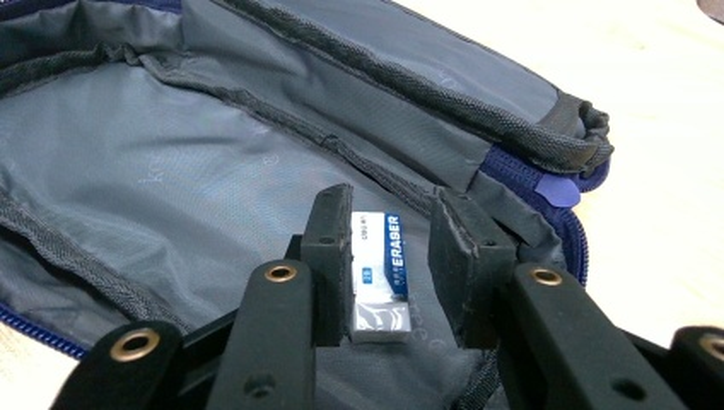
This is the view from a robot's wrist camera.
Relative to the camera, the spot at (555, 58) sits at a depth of 0.217 m.
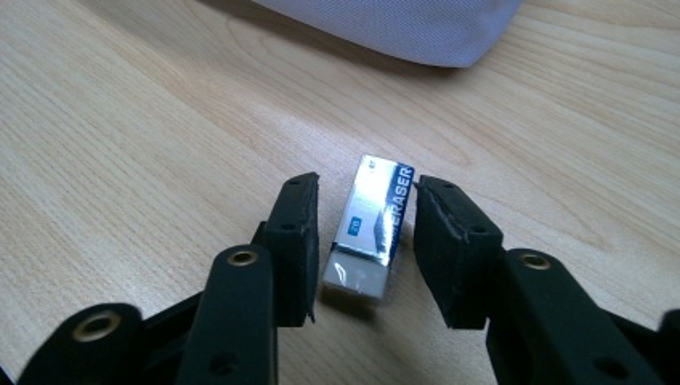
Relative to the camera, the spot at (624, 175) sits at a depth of 0.123 m.
